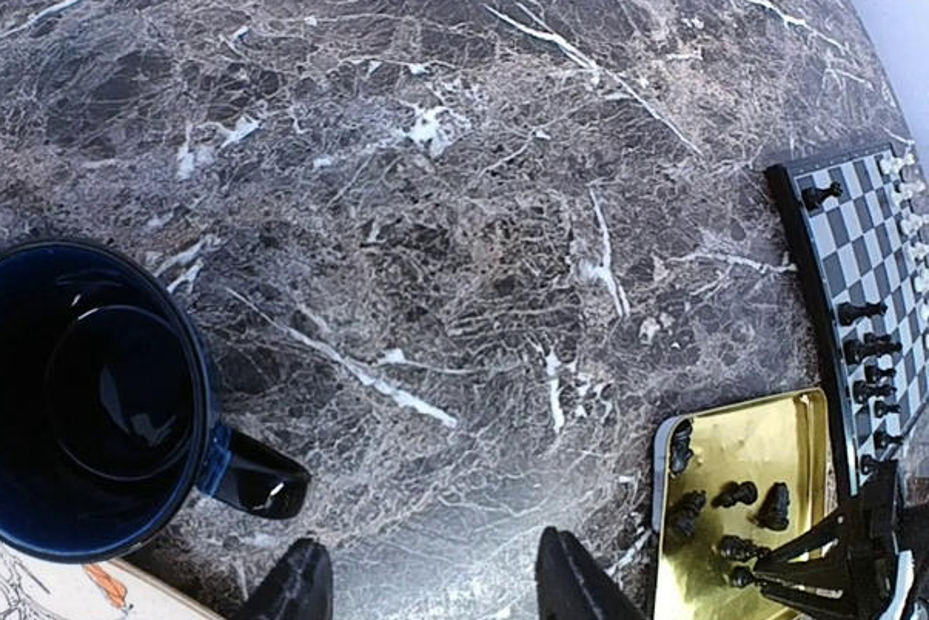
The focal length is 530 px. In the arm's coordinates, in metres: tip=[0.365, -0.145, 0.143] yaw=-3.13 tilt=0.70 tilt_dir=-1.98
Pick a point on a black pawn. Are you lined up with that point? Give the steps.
Black pawn: at (814, 196)
Where the gripper would land, going straight down: (334, 469)
Gap right in the image ≈ 0.341 m
Gap up in the image ≈ 0.156 m
Image right, in the arm's axes = (cos(yaw), sin(yaw)) = (cos(-3.13), sin(-3.13)) = (-1.000, -0.012)
Image up, in the arm's axes = (-sin(yaw), cos(yaw)) = (0.012, -1.000)
Move = gap right · image right + gap up · image up = 0.341 · (-1.000, -0.012) + 0.156 · (0.012, -1.000) = (-0.339, -0.160) m
Target = tip + move = (0.365, -0.145) + (-0.339, -0.160) = (0.026, -0.305) m
Length of the move = √((-0.339)² + (-0.160)²) = 0.375 m
Lined up (within 0.02 m)? 0.375 ≥ 0.02, so no
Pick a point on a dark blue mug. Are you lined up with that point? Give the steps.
Dark blue mug: at (82, 420)
Where the gripper would land, going straight down: (334, 469)
Gap right in the image ≈ -0.108 m
Gap up in the image ≈ 0.017 m
Image right, in the arm's axes = (cos(yaw), sin(yaw)) = (cos(-3.13), sin(-3.13)) = (-1.000, -0.012)
Image up, in the arm's axes = (-sin(yaw), cos(yaw)) = (0.012, -1.000)
Move = gap right · image right + gap up · image up = -0.108 · (-1.000, -0.012) + 0.017 · (0.012, -1.000) = (0.108, -0.016) m
Target = tip + move = (0.365, -0.145) + (0.108, -0.016) = (0.473, -0.161) m
Length of the move = √(0.108² + (-0.016)²) = 0.109 m
Lined up (within 0.02 m)? 0.109 ≥ 0.02, so no
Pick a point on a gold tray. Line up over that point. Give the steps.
Gold tray: at (766, 440)
Where the gripper would land, going straight down: (334, 469)
Gap right in the image ≈ 0.278 m
Gap up in the image ≈ -0.014 m (as if seen from straight overhead; perspective puts the point's pixel above the landing spot)
Image right, in the arm's axes = (cos(yaw), sin(yaw)) = (cos(-3.13), sin(-3.13)) = (-1.000, -0.012)
Image up, in the arm's axes = (-sin(yaw), cos(yaw)) = (0.012, -1.000)
Move = gap right · image right + gap up · image up = 0.278 · (-1.000, -0.012) + (-0.014) · (0.012, -1.000) = (-0.278, 0.011) m
Target = tip + move = (0.365, -0.145) + (-0.278, 0.011) = (0.087, -0.134) m
Length of the move = √((-0.278)² + 0.011²) = 0.278 m
Lined up before moving (within 0.02 m)? 0.278 ≥ 0.02, so no
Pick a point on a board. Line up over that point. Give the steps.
Board: at (848, 242)
Where the gripper would land, going straight down: (334, 469)
Gap right in the image ≈ 0.400 m
Gap up in the image ≈ 0.127 m
Image right, in the arm's axes = (cos(yaw), sin(yaw)) = (cos(-3.13), sin(-3.13)) = (-1.000, -0.012)
Image up, in the arm's axes = (-sin(yaw), cos(yaw)) = (0.012, -1.000)
Move = gap right · image right + gap up · image up = 0.400 · (-1.000, -0.012) + 0.127 · (0.012, -1.000) = (-0.398, -0.132) m
Target = tip + move = (0.365, -0.145) + (-0.398, -0.132) = (-0.033, -0.277) m
Length of the move = √((-0.398)² + (-0.132)²) = 0.419 m
Lined up before moving (within 0.02 m)? 0.419 ≥ 0.02, so no
